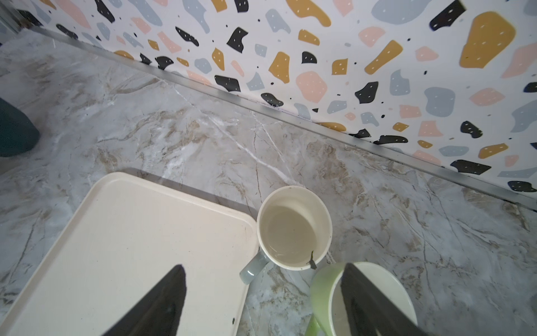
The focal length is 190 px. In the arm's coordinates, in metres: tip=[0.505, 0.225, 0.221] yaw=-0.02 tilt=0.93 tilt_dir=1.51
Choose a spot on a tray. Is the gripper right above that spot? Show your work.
Tray: at (130, 233)
Going straight down, the gripper lands at: (259, 271)
Offset right in the image ≈ -0.188 m
Offset up in the image ≈ 0.045 m
Image right, in the arm's axes = (cos(yaw), sin(yaw)) = (cos(-0.02), sin(-0.02)) = (1.000, -0.020)
Image up, in the arm's axes = (-sin(yaw), cos(yaw)) = (0.020, 1.000)
Move = offset right · image right + offset up · image up = -0.188 · (1.000, -0.020) + 0.045 · (0.020, 1.000) = (-0.187, 0.049) m
Target = tip + move = (0.505, 0.225) + (-0.187, 0.049) = (0.318, 0.274) m
Distance to move = √((-0.187)² + 0.049²) = 0.193 m
Lined up (within 0.02 m)? 0.193 ≥ 0.02, so no
